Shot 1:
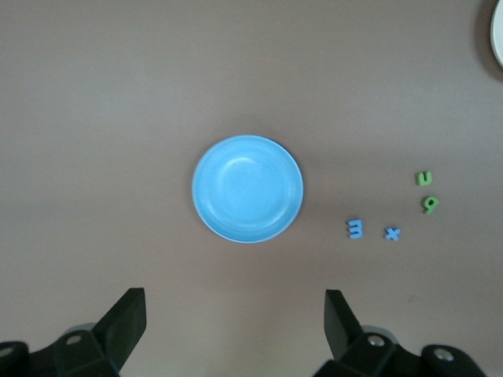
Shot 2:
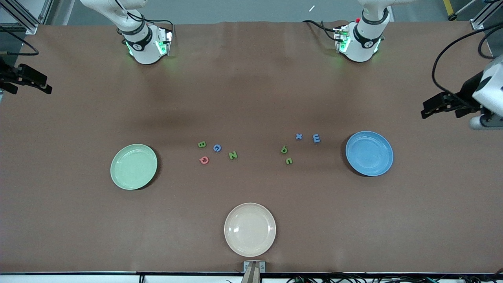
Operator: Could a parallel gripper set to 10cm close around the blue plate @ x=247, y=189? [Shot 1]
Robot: no
